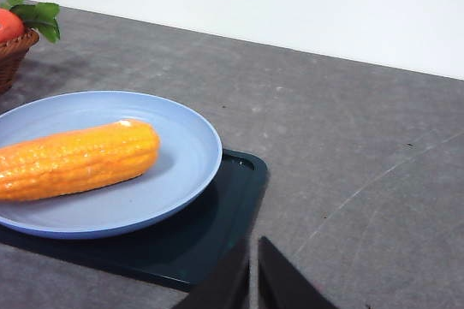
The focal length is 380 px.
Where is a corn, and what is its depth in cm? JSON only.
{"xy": [89, 158], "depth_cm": 28.3}
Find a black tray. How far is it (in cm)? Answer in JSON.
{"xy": [173, 252], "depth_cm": 26.6}
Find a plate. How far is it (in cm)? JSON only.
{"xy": [129, 205], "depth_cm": 29.9}
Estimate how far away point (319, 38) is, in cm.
68.6
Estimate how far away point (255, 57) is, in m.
0.642
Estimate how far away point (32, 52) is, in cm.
54.7
